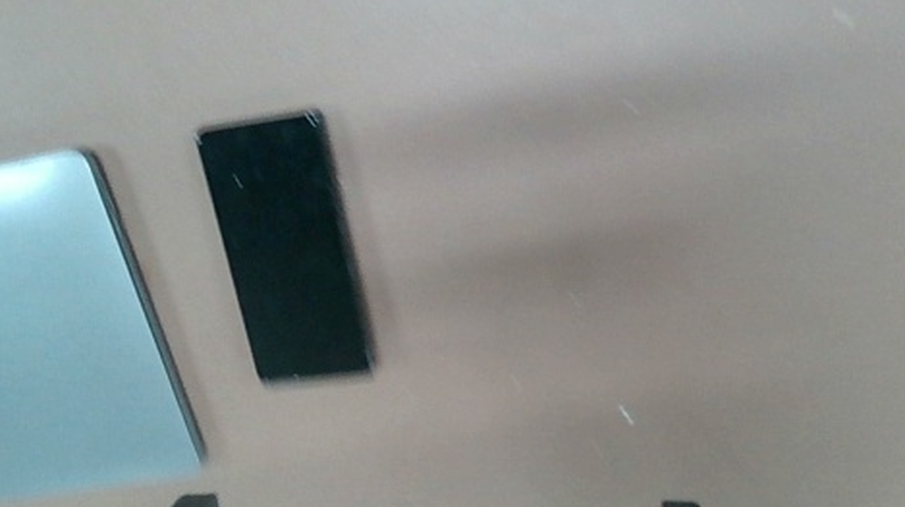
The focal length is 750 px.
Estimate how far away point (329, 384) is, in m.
0.461
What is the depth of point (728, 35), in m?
0.382
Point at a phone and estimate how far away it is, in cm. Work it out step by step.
Position in the image: (271, 174)
Endpoints: (259, 123), (316, 375)
Span in pixels = sqrt((316 - 259)^2 + (375 - 123)^2) = 258 px
True span: about 15.4 cm
Depth = focal length * true span / span in pixels = 750 * 15.4 / 258 = 44.8 cm
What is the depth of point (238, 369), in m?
0.462
